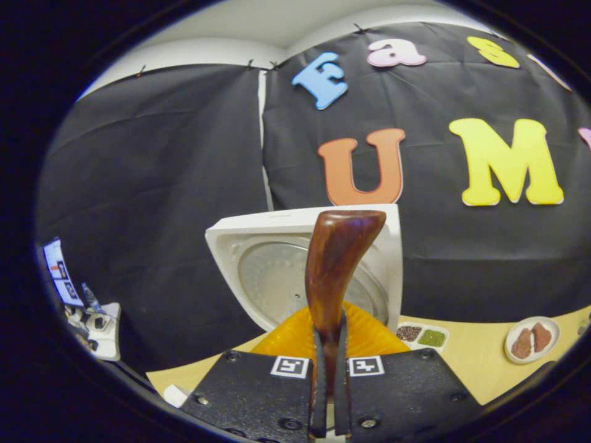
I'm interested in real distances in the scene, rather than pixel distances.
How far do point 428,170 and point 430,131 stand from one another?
0.14 m

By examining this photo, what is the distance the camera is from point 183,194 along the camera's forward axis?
732mm

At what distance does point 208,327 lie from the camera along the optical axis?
74.4 cm

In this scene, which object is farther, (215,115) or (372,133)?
(215,115)

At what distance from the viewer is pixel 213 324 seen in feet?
2.49

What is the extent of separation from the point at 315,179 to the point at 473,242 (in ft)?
1.85

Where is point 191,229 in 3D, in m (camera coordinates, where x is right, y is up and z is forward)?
(-0.444, -0.037, 0.753)

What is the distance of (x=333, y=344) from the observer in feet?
0.31

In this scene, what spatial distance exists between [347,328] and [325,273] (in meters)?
0.05

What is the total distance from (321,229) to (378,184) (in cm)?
55.2

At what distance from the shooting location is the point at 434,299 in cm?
45.2

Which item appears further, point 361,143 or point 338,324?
point 361,143

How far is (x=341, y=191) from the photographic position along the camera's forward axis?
2.048ft

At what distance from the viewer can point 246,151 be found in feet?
2.62

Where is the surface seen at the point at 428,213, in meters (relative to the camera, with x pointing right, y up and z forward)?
(0.368, 0.029, 0.457)

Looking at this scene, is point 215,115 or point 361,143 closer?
point 361,143

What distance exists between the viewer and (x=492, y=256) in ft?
1.07
